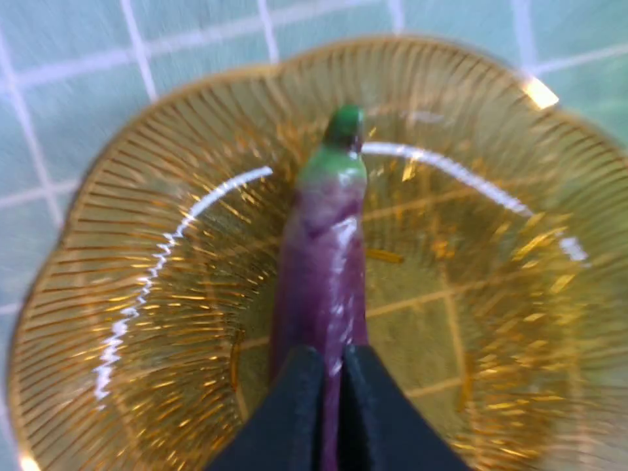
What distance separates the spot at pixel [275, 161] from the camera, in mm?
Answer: about 210mm
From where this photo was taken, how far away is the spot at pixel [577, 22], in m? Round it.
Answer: about 0.21m
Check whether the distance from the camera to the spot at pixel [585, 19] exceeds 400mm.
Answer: no
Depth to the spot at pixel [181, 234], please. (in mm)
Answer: about 209mm
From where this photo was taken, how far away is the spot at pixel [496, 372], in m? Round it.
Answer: about 0.24m
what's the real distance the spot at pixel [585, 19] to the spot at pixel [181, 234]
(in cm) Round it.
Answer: about 16cm
